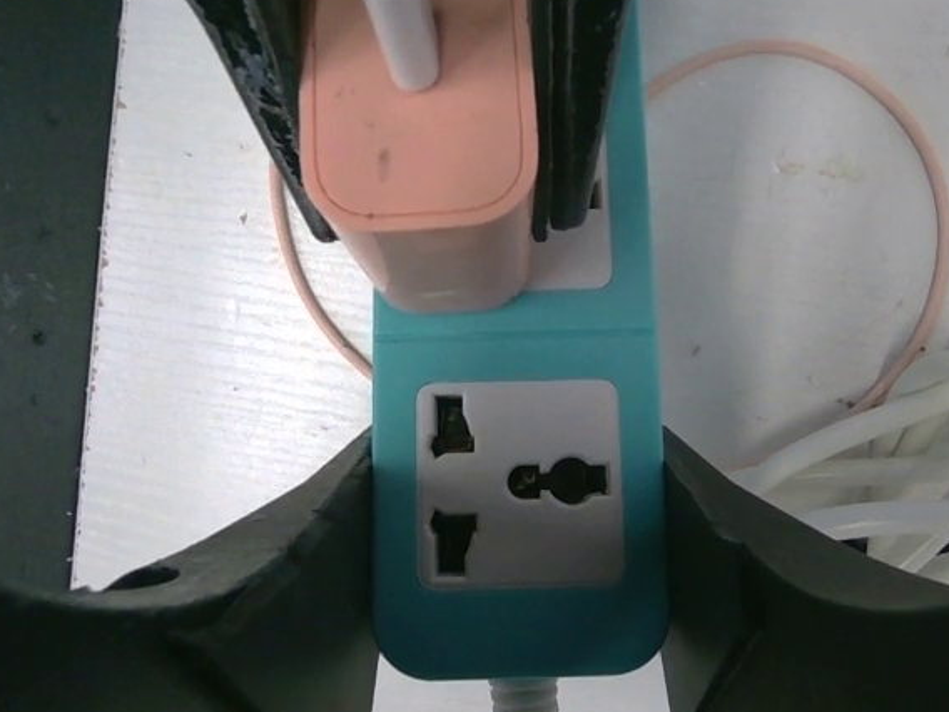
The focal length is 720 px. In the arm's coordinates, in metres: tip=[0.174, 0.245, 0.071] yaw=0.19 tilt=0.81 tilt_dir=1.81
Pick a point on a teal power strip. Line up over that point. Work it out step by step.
Teal power strip: pixel (485, 615)
Going straight down, the gripper lands at: (523, 442)
Error right in the image ≈ -0.004 m
Error up in the image ≈ -0.022 m
Image right, in the arm's axes = (cos(yaw), sin(yaw)) = (cos(0.19), sin(0.19)) = (0.982, 0.189)
Image up, in the arm's axes = (-sin(yaw), cos(yaw)) = (-0.189, 0.982)
Move = error right × image right + error up × image up = -0.004 × (0.982, 0.189) + (-0.022) × (-0.189, 0.982) = (0.000, -0.022) m
Goal = tip + move = (0.174, 0.245) + (0.000, -0.022) = (0.174, 0.223) m
Length of the move = √(0.000² + (-0.022)²) = 0.022 m
Lined up to begin with (within 0.02 m)? 0.022 ≥ 0.02, so no
